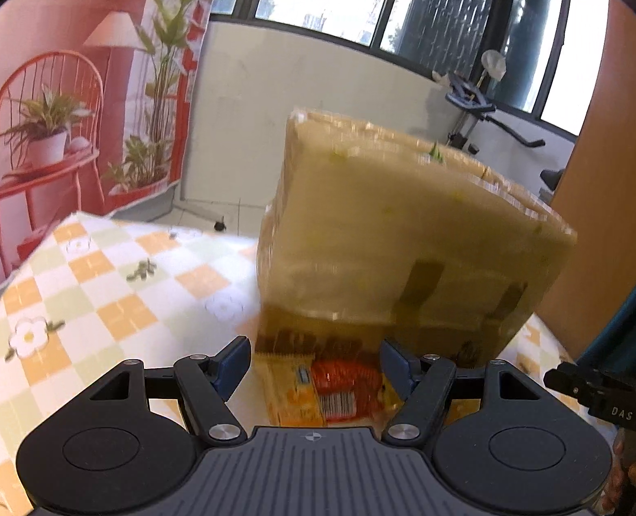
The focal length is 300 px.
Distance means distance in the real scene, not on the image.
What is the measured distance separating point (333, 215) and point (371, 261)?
0.046m

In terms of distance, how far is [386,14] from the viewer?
4.241 ft

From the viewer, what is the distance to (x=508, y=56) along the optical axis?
4.333 ft

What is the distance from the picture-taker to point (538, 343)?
1.410 feet

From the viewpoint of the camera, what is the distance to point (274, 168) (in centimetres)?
157.8

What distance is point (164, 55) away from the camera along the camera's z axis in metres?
0.842

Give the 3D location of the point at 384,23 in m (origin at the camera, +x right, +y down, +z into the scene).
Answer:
(0.376, -1.344, 1.325)

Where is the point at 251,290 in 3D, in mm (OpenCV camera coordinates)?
(-80, 39, 360)

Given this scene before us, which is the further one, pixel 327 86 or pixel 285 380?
pixel 327 86

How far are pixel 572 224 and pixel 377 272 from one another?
0.586 metres

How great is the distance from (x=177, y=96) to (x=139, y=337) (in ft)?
3.743

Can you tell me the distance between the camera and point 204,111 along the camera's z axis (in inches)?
52.15

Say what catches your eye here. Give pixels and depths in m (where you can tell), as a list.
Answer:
- checkered tablecloth (96,280): 0.294 m
- pink printed backdrop (78,93)
- yellow-orange snack packet (332,386): 0.262 m
- tall tape-wrapped cardboard box (401,244): 0.213 m

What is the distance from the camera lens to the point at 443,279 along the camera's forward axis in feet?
0.768

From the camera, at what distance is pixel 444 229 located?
0.680 feet

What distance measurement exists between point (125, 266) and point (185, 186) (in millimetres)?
1335

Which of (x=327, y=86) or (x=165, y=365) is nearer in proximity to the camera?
(x=165, y=365)

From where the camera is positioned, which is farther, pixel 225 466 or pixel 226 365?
pixel 226 365
